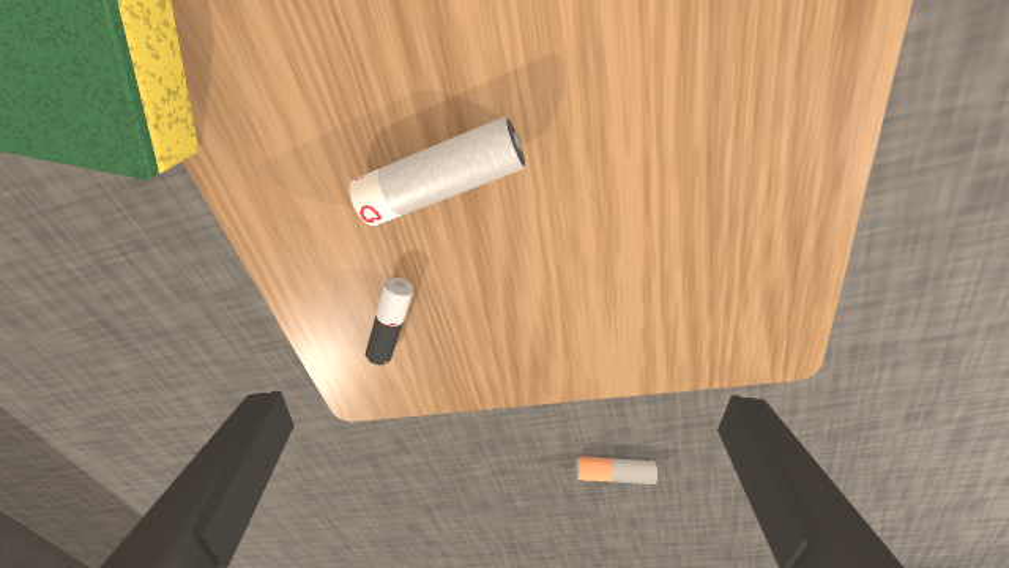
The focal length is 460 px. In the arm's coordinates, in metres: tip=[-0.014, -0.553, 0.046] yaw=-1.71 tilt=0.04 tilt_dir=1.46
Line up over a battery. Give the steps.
Battery: pixel (439, 172)
Where the gripper would land: (519, 193)
Gap right in the picture: about -0.031 m
Gap up in the picture: about 0.017 m
Picture right, in the arm's axes = (cos(yaw), sin(yaw)) = (cos(-1.71), sin(-1.71)) = (-0.139, -0.990)
Picture up, in the arm's axes = (-sin(yaw), cos(yaw)) = (0.990, -0.139)
Move = gap right * picture right + gap up * picture up = -0.031 * (-0.139, -0.990) + 0.017 * (0.990, -0.139) = (0.021, 0.028) m
New position = tip + move = (-0.014, -0.553) + (0.021, 0.028) = (0.007, -0.525) m
Length of the move = sqrt(0.021^2 + 0.028^2) = 0.035 m
Lined up to begin with (within 0.02 m)? 0.035 >= 0.02, so no
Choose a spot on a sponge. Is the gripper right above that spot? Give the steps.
Sponge: pixel (95, 85)
Where the gripper would land: (519, 193)
Gap right in the picture: about -0.142 m
Gap up in the picture: about 0.049 m
Picture right, in the arm's axes = (cos(yaw), sin(yaw)) = (cos(-1.71), sin(-1.71)) = (-0.139, -0.990)
Picture up, in the arm's axes = (-sin(yaw), cos(yaw)) = (0.990, -0.139)
Move = gap right * picture right + gap up * picture up = -0.142 * (-0.139, -0.990) + 0.049 * (0.990, -0.139) = (0.068, 0.134) m
New position = tip + move = (-0.014, -0.553) + (0.068, 0.134) = (0.054, -0.419) m
Length of the move = sqrt(0.068^2 + 0.134^2) = 0.150 m
Lined up (within 0.02 m)? 0.150 >= 0.02, so no
